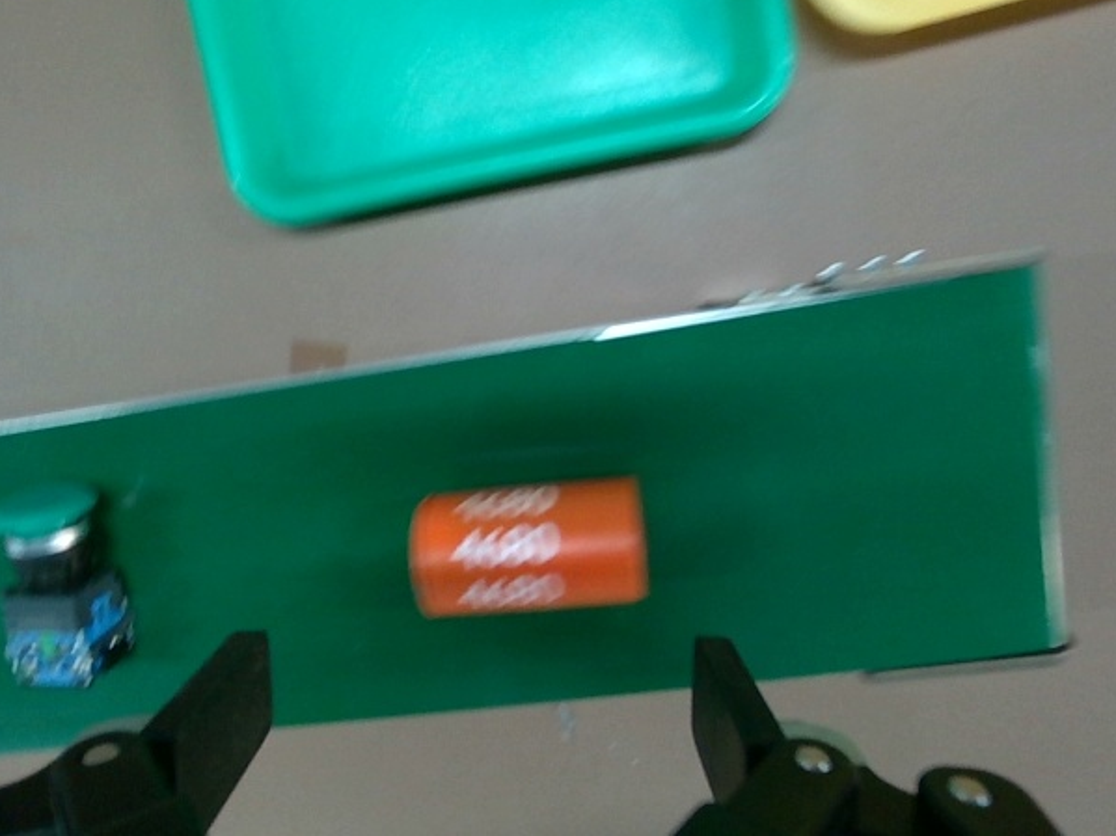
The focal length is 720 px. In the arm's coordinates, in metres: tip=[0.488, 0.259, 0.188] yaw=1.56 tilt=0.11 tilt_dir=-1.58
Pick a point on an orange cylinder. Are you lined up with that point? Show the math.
Orange cylinder: pixel (554, 546)
Where the gripper would land: (532, 531)
Offset right in the image ≈ 0.008 m
Offset up in the image ≈ -0.005 m
Image right, in the arm's axes = (cos(yaw), sin(yaw)) = (cos(1.56), sin(1.56)) = (0.011, 1.000)
Image up, in the arm's axes = (-sin(yaw), cos(yaw)) = (-1.000, 0.011)
Move = offset right · image right + offset up · image up = 0.008 · (0.011, 1.000) + (-0.005) · (-1.000, 0.011) = (0.005, 0.008) m
New position = tip + move = (0.488, 0.259) + (0.005, 0.008) = (0.493, 0.267) m
Distance to move = √(0.005² + 0.008²) = 0.009 m
Lined up (within 0.02 m)? 0.009 < 0.02, so yes
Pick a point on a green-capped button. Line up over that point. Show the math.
Green-capped button: pixel (49, 509)
Where the gripper would land: (532, 531)
Offset right in the image ≈ -0.208 m
Offset up in the image ≈ -0.004 m
Image right, in the arm's axes = (cos(yaw), sin(yaw)) = (cos(1.56), sin(1.56)) = (0.011, 1.000)
Image up, in the arm's axes = (-sin(yaw), cos(yaw)) = (-1.000, 0.011)
Move = offset right · image right + offset up · image up = -0.208 · (0.011, 1.000) + (-0.004) · (-1.000, 0.011) = (0.002, -0.208) m
New position = tip + move = (0.488, 0.259) + (0.002, -0.208) = (0.490, 0.051) m
Distance to move = √(0.002² + (-0.208)²) = 0.208 m
Lined up before the move (within 0.02 m)? 0.208 ≥ 0.02, so no
